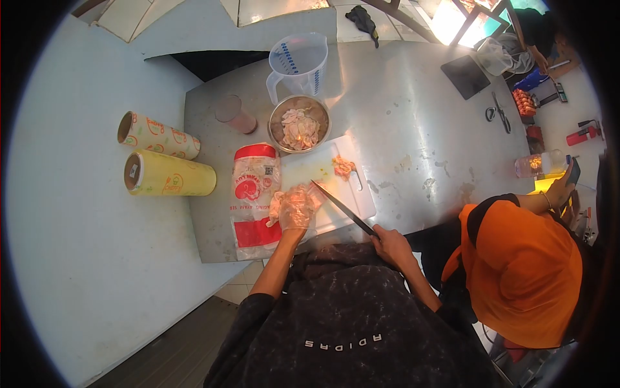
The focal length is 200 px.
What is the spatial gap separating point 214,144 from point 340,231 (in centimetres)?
50.8

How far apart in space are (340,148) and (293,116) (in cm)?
16.9

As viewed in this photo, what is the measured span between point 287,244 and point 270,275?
3.23 inches

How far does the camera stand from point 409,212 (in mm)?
543

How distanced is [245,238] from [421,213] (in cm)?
54.5

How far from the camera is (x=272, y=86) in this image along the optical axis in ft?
1.44

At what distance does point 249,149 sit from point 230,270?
0.61 metres

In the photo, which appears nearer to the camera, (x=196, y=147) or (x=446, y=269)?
(x=446, y=269)

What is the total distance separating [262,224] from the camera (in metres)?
0.57

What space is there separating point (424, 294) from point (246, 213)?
49.8 centimetres

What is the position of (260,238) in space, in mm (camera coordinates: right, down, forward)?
(-148, 119, 573)

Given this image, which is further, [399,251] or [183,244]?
[183,244]

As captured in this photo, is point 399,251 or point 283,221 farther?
point 283,221

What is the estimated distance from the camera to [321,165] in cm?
56.2

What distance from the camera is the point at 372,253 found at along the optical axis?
1.482ft

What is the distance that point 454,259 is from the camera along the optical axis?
1.339ft

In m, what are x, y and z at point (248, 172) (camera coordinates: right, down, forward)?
(-0.178, -0.075, 0.549)

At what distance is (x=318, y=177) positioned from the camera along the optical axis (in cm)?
56.4

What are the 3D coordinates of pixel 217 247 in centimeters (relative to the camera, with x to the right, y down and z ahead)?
(-32.0, 16.9, 61.8)

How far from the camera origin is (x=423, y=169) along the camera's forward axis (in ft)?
1.77

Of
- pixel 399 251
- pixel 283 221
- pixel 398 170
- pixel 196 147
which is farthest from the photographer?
pixel 196 147

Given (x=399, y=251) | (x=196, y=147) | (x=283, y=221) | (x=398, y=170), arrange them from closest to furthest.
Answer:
(x=399, y=251) → (x=283, y=221) → (x=398, y=170) → (x=196, y=147)

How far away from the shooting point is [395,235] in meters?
0.44
